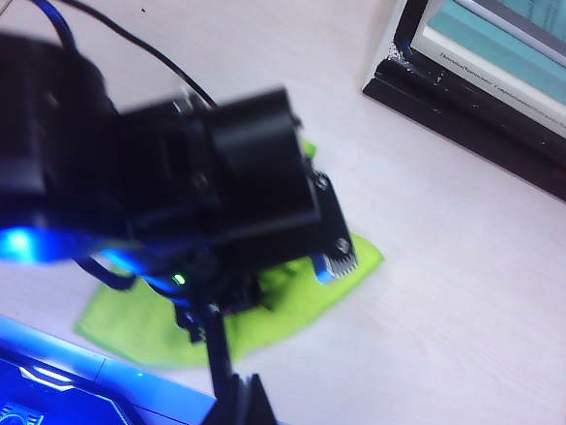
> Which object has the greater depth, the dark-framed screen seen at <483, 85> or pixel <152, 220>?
dark-framed screen seen at <483, 85>
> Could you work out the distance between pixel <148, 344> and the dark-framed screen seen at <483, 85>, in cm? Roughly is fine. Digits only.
39
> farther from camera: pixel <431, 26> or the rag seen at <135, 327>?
pixel <431, 26>
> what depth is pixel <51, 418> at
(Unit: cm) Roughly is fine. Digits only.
88
